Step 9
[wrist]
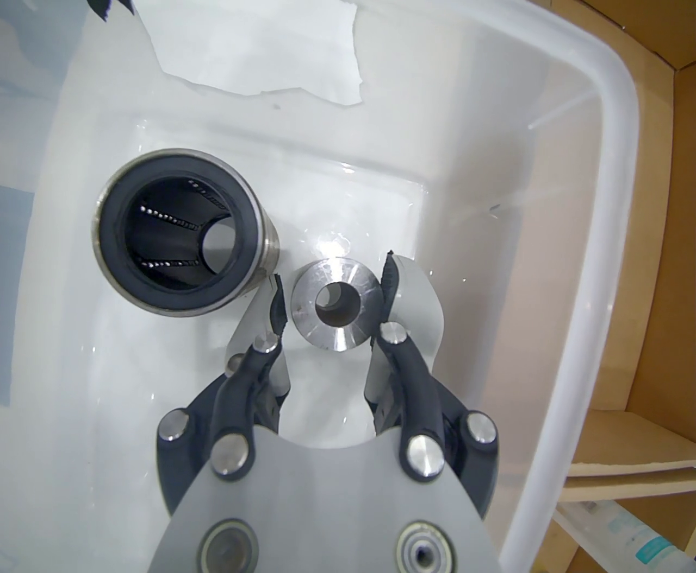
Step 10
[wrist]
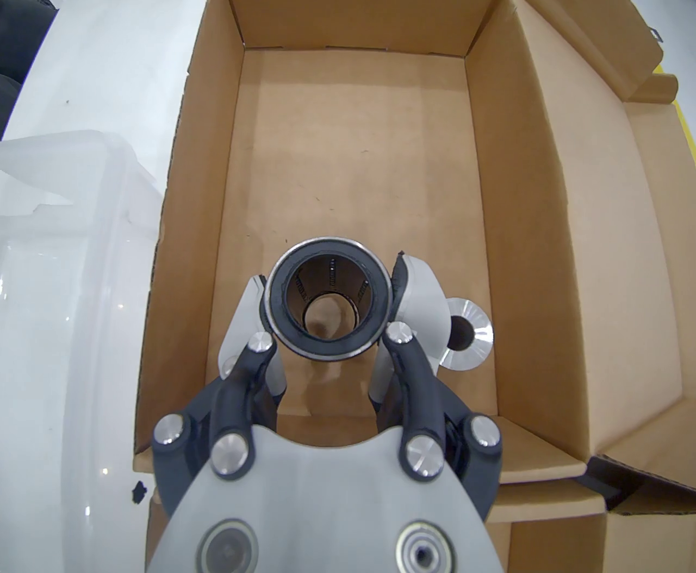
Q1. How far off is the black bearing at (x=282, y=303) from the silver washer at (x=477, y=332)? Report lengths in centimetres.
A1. About 10cm

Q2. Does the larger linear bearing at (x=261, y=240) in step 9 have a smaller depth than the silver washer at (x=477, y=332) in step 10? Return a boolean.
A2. True

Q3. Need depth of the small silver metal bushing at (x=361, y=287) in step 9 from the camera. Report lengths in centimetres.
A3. About 10cm

